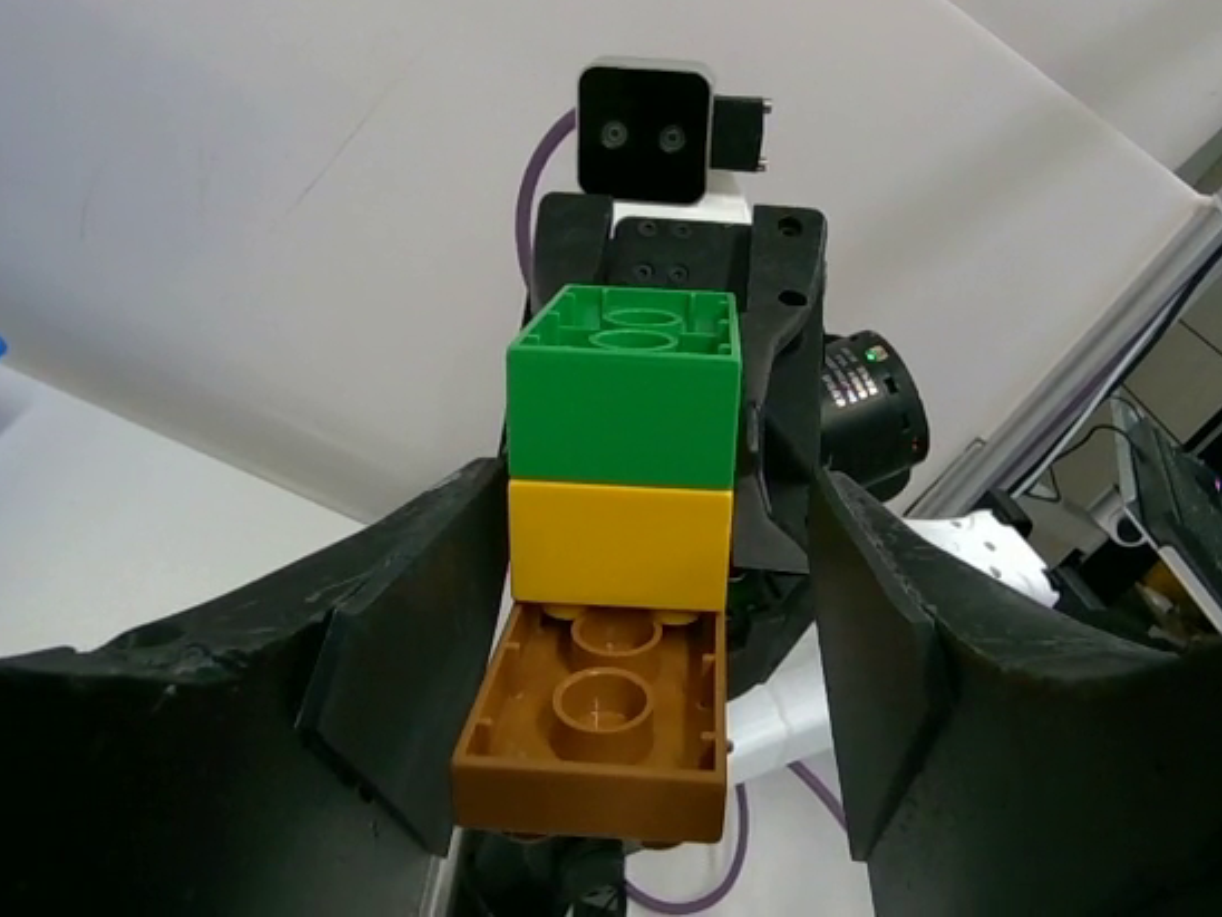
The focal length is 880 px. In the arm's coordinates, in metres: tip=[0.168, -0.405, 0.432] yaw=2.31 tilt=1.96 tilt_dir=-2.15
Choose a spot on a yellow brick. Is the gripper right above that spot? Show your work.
Yellow brick: pixel (625, 543)
Where the gripper would land: (653, 487)
Gap right in the picture ≈ -0.005 m
Gap up in the picture ≈ -0.024 m
Picture right, in the arm's axes = (cos(yaw), sin(yaw)) = (cos(2.31), sin(2.31)) = (-0.674, 0.739)
Picture up, in the arm's axes = (-sin(yaw), cos(yaw)) = (-0.739, -0.674)
Move = gap right × picture right + gap up × picture up = -0.005 × (-0.674, 0.739) + (-0.024) × (-0.739, -0.674) = (0.021, 0.012) m
Target = tip + move = (0.168, -0.405) + (0.021, 0.012) = (0.189, -0.393) m
Distance to move = √(0.021² + 0.012²) = 0.024 m
Lined up (within 0.02 m)? 0.024 ≥ 0.02, so no
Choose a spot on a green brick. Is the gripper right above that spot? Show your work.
Green brick: pixel (625, 362)
Where the gripper would land: (653, 487)
Gap right in the picture ≈ -0.018 m
Gap up in the picture ≈ -0.019 m (measured parallel to the ground, though from here the point appears above the landing spot)
Picture right, in the arm's axes = (cos(yaw), sin(yaw)) = (cos(2.31), sin(2.31)) = (-0.674, 0.739)
Picture up, in the arm's axes = (-sin(yaw), cos(yaw)) = (-0.739, -0.674)
Move = gap right × picture right + gap up × picture up = -0.018 × (-0.674, 0.739) + (-0.019) × (-0.739, -0.674) = (0.026, 0.000) m
Target = tip + move = (0.168, -0.405) + (0.026, 0.000) = (0.194, -0.405) m
Distance to move = √(0.026² + 0.000²) = 0.026 m
Lined up (within 0.02 m)? 0.026 ≥ 0.02, so no
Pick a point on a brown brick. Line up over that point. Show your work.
Brown brick: pixel (596, 724)
Where the gripper would land: (653, 487)
Gap right in the picture ≈ 0.000 m
Gap up in the picture ≈ -0.045 m
Picture right, in the arm's axes = (cos(yaw), sin(yaw)) = (cos(2.31), sin(2.31)) = (-0.674, 0.739)
Picture up, in the arm's axes = (-sin(yaw), cos(yaw)) = (-0.739, -0.674)
Move = gap right × picture right + gap up × picture up = 0.000 × (-0.674, 0.739) + (-0.045) × (-0.739, -0.674) = (0.033, 0.030) m
Target = tip + move = (0.168, -0.405) + (0.033, 0.030) = (0.201, -0.375) m
Distance to move = √(0.033² + 0.030²) = 0.045 m
Lined up before moving (within 0.02 m)? 0.045 ≥ 0.02, so no
